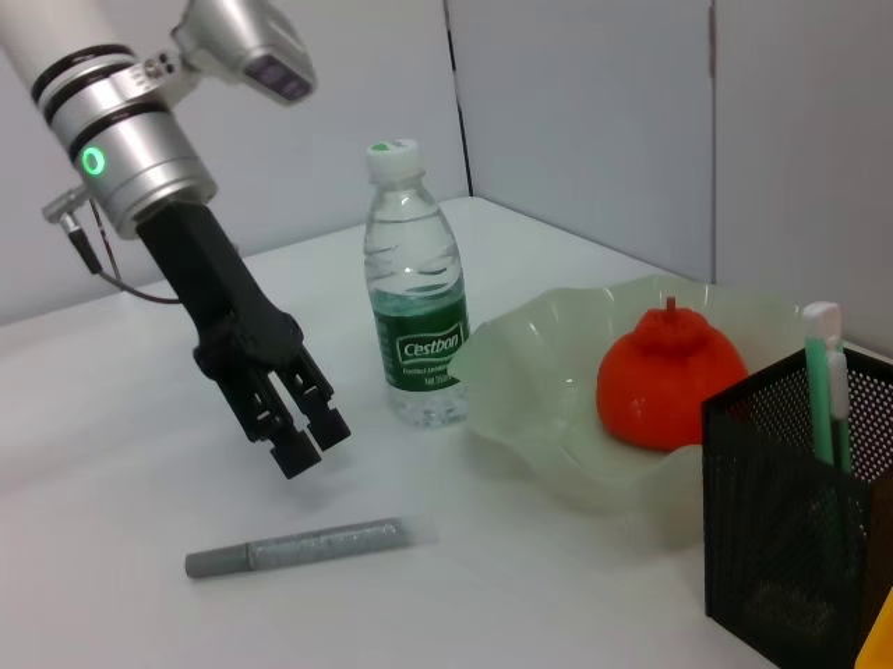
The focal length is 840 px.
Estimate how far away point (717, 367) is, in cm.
47.0
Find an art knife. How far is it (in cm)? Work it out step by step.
Pixel: (300, 545)
Edges: (186, 568), (429, 527)
Apparent size = sqrt((429 - 186)**2 + (568 - 527)**2) = 246 px
Physical size ~ 12.7 cm
Distance = focal length * physical size / apparent size = 840 * 12.7 / 246 = 43.4 cm
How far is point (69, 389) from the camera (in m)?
0.67
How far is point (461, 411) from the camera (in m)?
0.55
